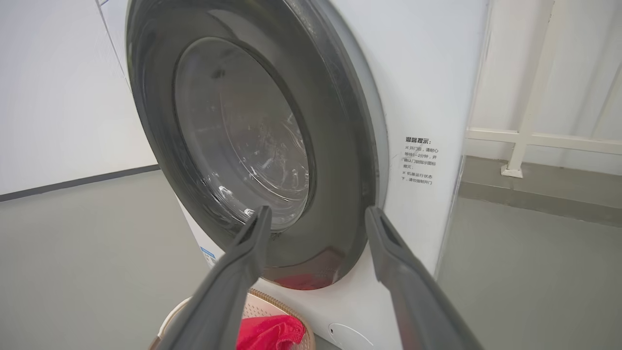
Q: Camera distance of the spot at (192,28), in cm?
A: Somewhere near 24.5 centimetres.
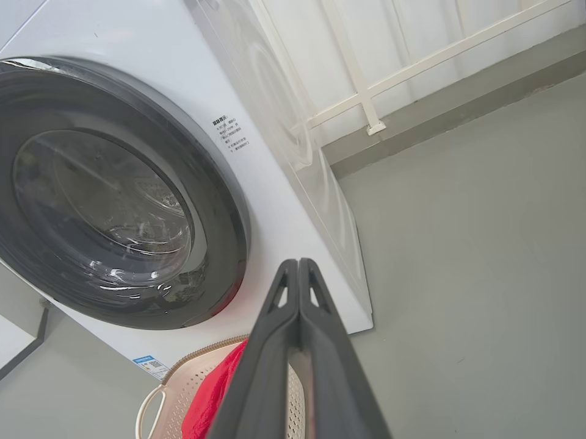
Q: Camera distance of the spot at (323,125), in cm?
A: Somewhere near 103.9 centimetres.
